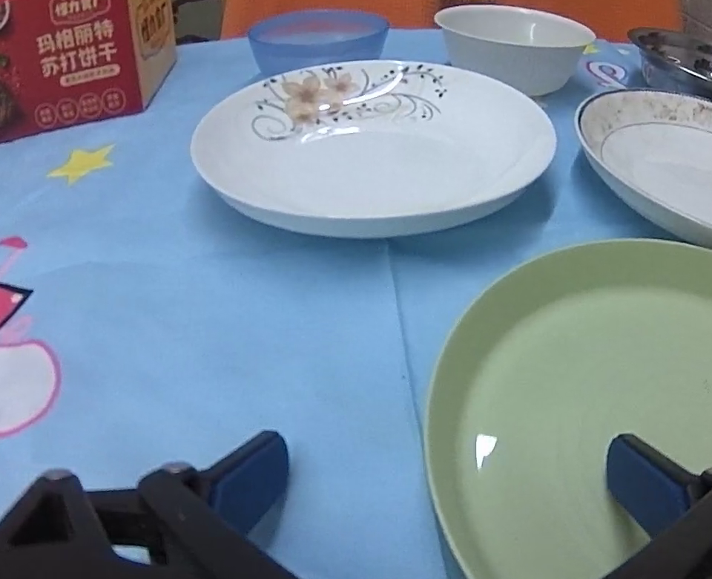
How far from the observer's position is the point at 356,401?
0.17 metres

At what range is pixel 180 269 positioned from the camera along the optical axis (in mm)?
230

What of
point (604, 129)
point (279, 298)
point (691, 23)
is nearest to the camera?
point (279, 298)

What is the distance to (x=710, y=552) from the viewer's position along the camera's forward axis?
6.2 centimetres

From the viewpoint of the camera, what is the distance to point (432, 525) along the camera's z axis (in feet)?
0.46

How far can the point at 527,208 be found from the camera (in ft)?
0.83

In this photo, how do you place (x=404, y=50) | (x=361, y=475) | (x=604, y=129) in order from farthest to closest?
(x=404, y=50) > (x=604, y=129) > (x=361, y=475)

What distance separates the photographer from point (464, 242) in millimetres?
234

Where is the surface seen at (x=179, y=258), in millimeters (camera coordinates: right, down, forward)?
(-79, -14, 236)

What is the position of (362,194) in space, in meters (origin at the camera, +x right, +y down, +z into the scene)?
(0.002, -0.046, 0.267)

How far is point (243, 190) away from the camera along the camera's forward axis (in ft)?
0.85

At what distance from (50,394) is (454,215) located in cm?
16.9

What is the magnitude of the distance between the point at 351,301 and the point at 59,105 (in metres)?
0.30

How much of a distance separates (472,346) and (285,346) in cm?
6.5

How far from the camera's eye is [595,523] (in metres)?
0.14

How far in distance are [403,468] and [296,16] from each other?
1.202 feet

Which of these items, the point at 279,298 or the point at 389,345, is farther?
the point at 279,298

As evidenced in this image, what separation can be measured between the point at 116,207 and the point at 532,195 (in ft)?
0.71

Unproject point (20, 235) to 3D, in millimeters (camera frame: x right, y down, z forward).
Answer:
(-187, -30, 263)

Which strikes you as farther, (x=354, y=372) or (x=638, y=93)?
(x=638, y=93)

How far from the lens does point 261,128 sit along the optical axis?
12.05 inches

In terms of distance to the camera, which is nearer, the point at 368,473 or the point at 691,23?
the point at 368,473

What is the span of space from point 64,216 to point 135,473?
17.6 cm
